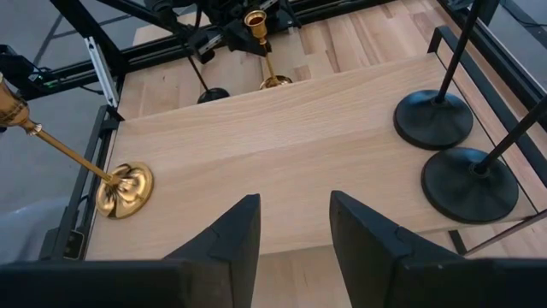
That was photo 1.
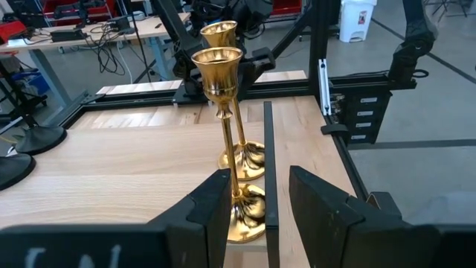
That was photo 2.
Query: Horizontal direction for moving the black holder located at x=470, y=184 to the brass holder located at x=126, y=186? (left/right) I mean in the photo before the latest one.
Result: left
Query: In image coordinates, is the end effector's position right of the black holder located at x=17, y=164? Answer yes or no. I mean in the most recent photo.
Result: yes
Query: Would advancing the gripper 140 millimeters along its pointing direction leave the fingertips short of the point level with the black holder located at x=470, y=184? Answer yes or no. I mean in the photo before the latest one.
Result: no
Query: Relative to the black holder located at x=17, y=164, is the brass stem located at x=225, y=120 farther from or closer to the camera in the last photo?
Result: closer
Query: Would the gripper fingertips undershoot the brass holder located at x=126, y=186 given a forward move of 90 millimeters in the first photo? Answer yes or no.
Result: yes
